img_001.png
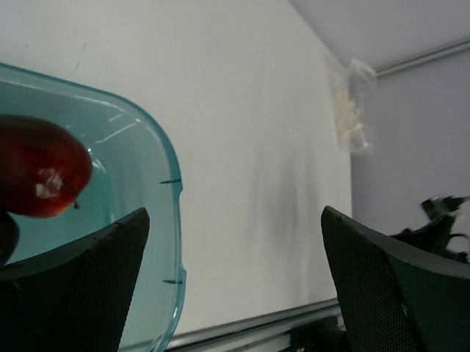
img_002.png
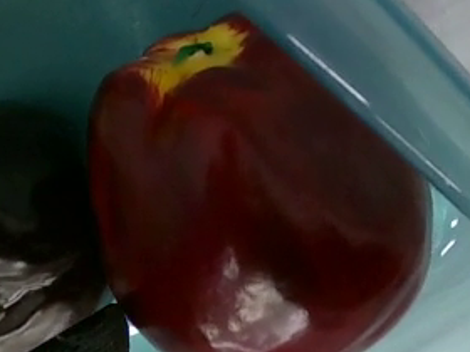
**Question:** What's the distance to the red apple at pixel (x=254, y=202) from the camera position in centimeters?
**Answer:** Measured from the camera, the red apple at pixel (x=254, y=202) is 12.3 centimeters away.

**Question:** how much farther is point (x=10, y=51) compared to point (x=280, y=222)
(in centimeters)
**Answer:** With point (x=280, y=222) set to zero depth, point (x=10, y=51) sits at 5.4 centimeters.

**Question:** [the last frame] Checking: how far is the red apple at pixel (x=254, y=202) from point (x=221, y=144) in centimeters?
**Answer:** A straight line from the red apple at pixel (x=254, y=202) to point (x=221, y=144) would be 1.2 centimeters long.

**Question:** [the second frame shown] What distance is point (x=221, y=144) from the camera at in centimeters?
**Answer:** The z-distance from the camera to point (x=221, y=144) is 12.3 centimeters.

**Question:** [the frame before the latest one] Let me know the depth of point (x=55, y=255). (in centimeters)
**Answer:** In camera coordinates, point (x=55, y=255) has a depth of 8.5 centimeters.

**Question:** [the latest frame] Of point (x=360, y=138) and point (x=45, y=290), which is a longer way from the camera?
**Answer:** Checking point (x=360, y=138) against point (x=45, y=290), the farther from the camera turns out to be point (x=45, y=290).

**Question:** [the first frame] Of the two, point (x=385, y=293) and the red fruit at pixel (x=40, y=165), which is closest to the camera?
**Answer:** Comparing point (x=385, y=293) and the red fruit at pixel (x=40, y=165), the smaller distance from the camera belongs to point (x=385, y=293).

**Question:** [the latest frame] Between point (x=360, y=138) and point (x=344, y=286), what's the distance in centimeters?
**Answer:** Measured in 3D, the distance from point (x=360, y=138) to point (x=344, y=286) is 2.9 centimeters.

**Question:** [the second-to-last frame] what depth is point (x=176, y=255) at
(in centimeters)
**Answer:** Seen from the camera, point (x=176, y=255) lies at a depth of 27.9 centimeters.

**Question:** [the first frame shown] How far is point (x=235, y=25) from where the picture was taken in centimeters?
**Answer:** The picture puts point (x=235, y=25) at a depth of 51.6 centimeters.

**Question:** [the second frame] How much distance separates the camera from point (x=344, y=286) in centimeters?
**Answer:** Point (x=344, y=286) lies at roughly 12.7 centimeters from the camera.

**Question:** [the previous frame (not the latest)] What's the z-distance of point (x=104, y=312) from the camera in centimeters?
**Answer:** Point (x=104, y=312) appears at a camera distance of 10.0 centimeters.

